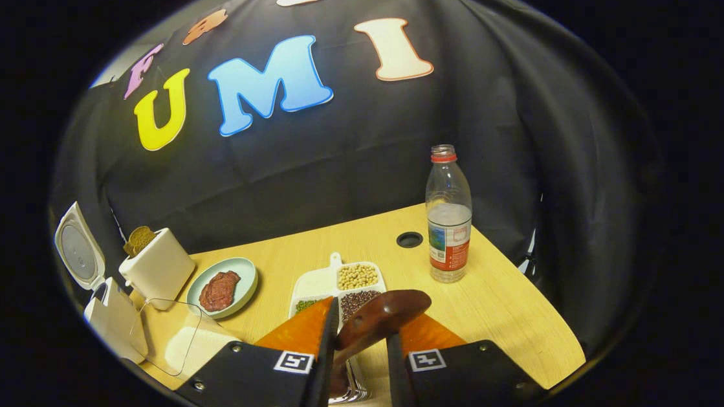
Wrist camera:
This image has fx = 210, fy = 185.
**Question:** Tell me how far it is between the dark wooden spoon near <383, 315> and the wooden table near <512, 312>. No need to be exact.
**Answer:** 24 cm.

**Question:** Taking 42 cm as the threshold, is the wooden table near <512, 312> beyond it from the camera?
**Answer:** Nope.

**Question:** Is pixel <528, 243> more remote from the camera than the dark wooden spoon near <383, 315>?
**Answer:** Yep.

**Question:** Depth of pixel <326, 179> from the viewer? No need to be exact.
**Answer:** 53 cm.

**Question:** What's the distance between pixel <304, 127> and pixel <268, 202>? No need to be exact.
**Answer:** 25 cm.

